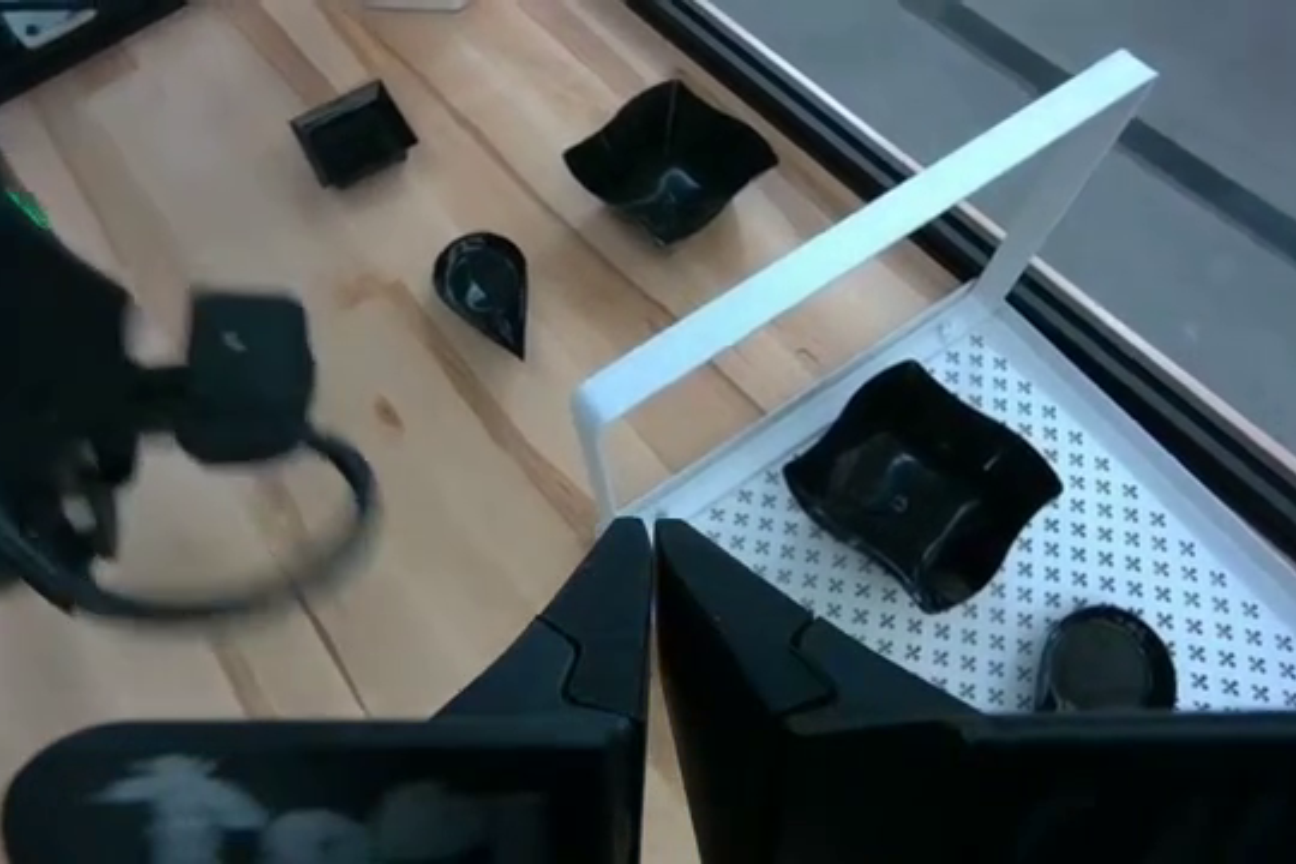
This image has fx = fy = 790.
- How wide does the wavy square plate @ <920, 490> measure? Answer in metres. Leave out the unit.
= 0.09
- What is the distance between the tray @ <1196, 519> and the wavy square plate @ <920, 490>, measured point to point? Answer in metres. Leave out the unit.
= 0.12
